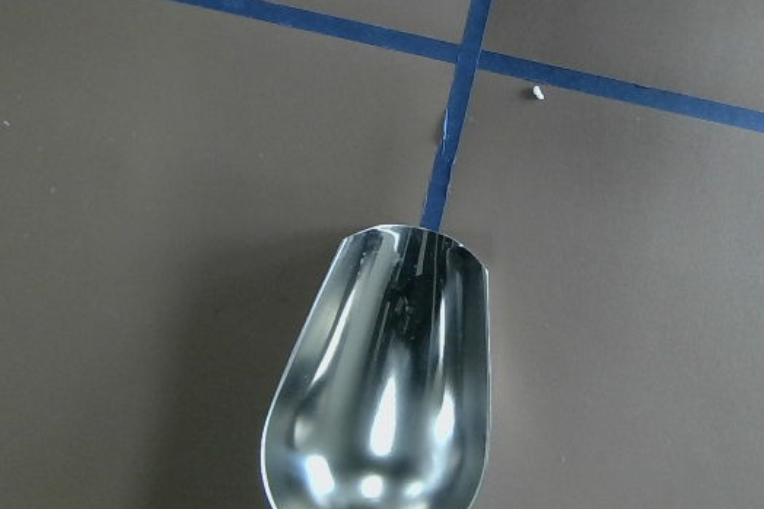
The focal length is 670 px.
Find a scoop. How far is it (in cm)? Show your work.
Location: (376, 430)
Endpoints: (276, 393), (489, 393)
Span in the image = 489 - 276 = 213 px
True span ~ 9.6 cm
Distance from the camera = focal length * true span / span in the image = 670 * 9.6 / 213 = 30.2 cm
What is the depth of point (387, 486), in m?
0.303
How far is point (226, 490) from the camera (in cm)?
32.6
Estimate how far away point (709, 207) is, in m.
0.336
